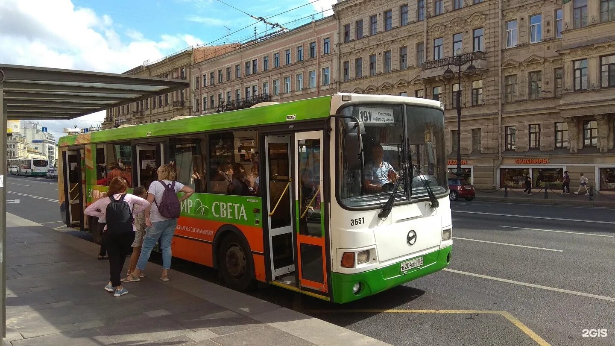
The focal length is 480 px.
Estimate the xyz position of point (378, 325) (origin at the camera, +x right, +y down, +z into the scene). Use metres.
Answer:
(0.83, 1.80, 5.62)

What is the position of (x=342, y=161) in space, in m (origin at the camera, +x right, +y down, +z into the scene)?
(0.41, -0.14, 5.51)

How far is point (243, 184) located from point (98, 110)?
224 inches

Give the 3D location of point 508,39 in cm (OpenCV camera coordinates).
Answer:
(1405, -930, 3334)

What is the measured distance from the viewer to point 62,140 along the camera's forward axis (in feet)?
43.0

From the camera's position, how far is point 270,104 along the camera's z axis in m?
6.89

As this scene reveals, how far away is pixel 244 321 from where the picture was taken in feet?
17.4

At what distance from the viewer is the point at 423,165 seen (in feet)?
21.1

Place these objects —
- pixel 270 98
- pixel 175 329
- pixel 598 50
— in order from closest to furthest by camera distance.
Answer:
1. pixel 175 329
2. pixel 598 50
3. pixel 270 98

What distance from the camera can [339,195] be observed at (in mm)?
5477

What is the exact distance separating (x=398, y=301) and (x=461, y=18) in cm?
3342

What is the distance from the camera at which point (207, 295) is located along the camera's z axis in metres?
6.35

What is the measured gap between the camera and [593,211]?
1952cm

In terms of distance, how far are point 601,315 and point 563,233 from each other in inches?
272

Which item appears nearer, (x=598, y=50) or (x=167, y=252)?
(x=167, y=252)

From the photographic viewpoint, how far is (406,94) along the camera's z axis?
3922 centimetres

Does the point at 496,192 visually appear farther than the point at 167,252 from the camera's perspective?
Yes

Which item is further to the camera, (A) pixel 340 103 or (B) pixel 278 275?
(B) pixel 278 275

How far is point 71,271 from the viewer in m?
7.88

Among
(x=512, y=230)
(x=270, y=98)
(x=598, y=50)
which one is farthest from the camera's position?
(x=270, y=98)

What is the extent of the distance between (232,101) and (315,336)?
5346 cm

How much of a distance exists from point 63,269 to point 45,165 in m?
77.4

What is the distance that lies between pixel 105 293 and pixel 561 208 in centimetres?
1990
